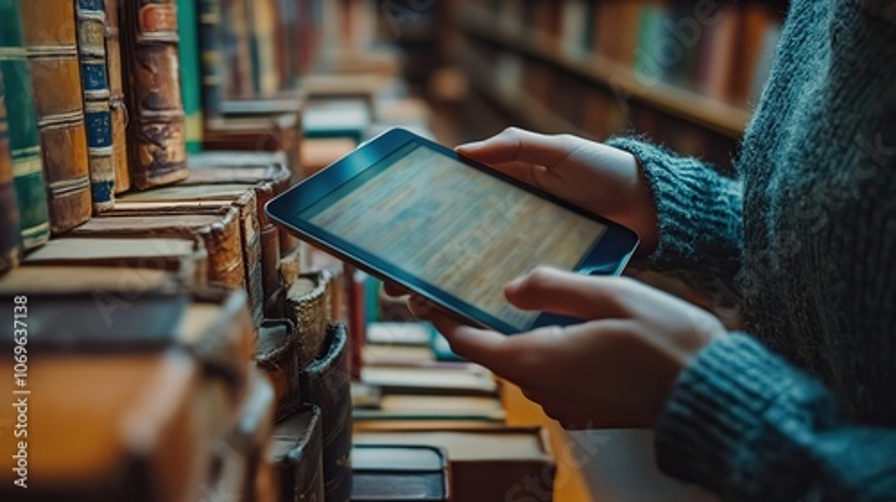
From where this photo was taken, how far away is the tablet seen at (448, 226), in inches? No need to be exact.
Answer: Roughly 29 inches from the viewpoint.
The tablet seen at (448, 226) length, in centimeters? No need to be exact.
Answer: It's about 19 centimeters long.
